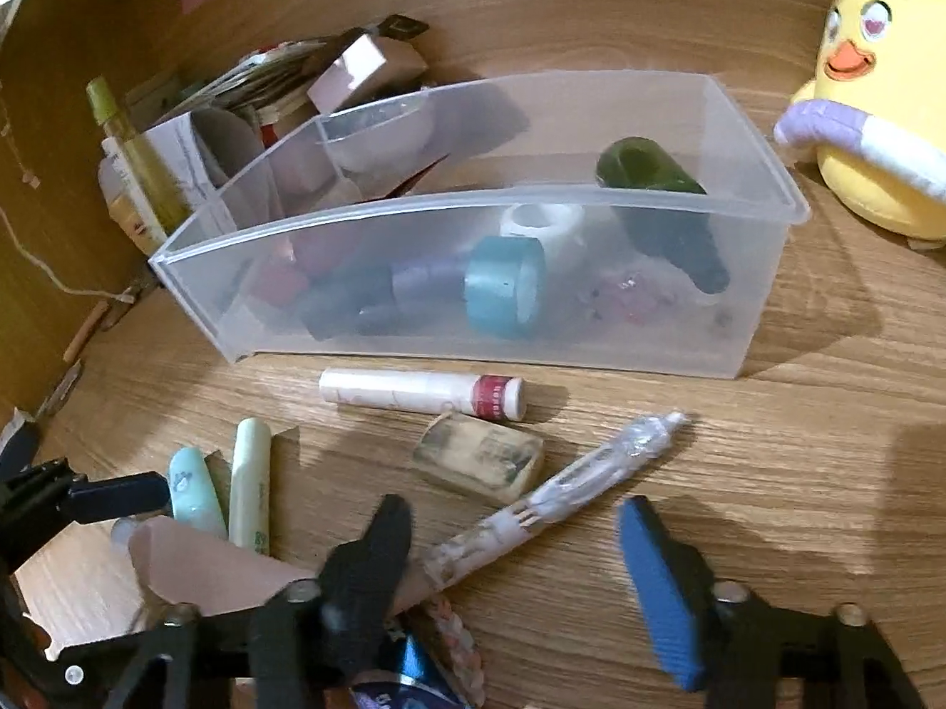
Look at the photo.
If a scanner moves across this frame left to right, which of the green bottle at <656, 174> or the small worn block at <482, 459> gets scanned earlier? the small worn block
After rotating the photo 90 degrees clockwise, is the small worn block at <482, 459> lower or higher than the green bottle at <656, 174>? higher
Does a band rising from the image's bottom edge touch the green bottle at <656, 174> before it touches the small worn block at <482, 459>? no
